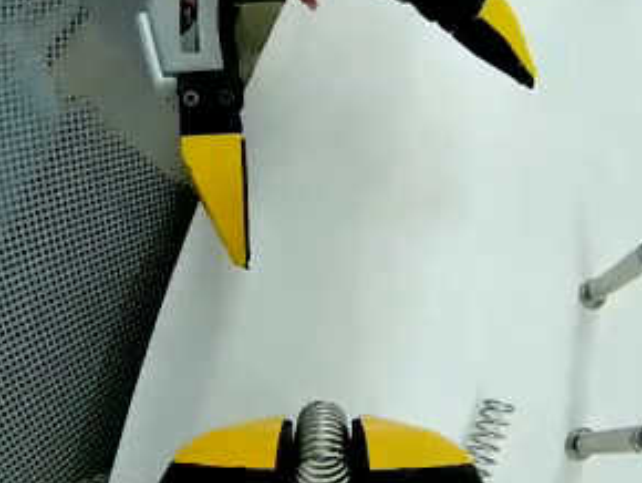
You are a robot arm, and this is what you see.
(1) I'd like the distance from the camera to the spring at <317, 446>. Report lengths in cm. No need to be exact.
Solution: 10
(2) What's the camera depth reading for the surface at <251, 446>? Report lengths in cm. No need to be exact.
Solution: 9
